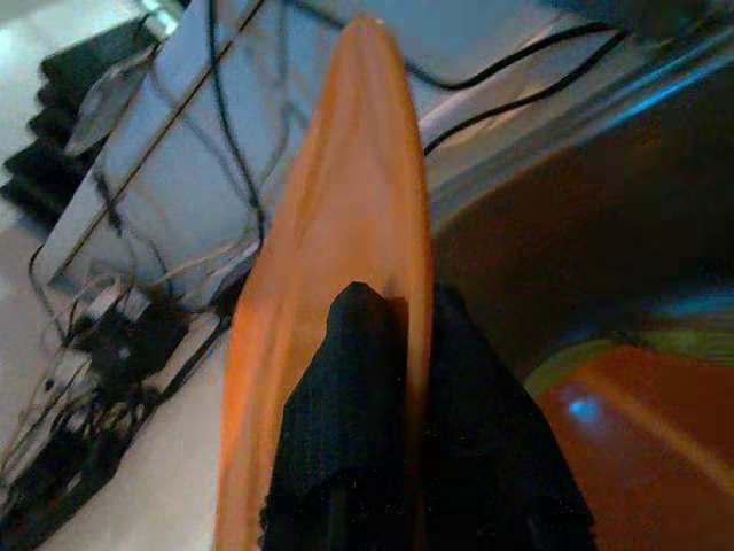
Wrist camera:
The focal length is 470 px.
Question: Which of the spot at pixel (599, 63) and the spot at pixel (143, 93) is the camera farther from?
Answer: spot at pixel (143, 93)

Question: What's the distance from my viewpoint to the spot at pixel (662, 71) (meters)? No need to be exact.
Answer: 0.26

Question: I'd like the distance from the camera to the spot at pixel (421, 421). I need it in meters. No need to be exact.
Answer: 0.07

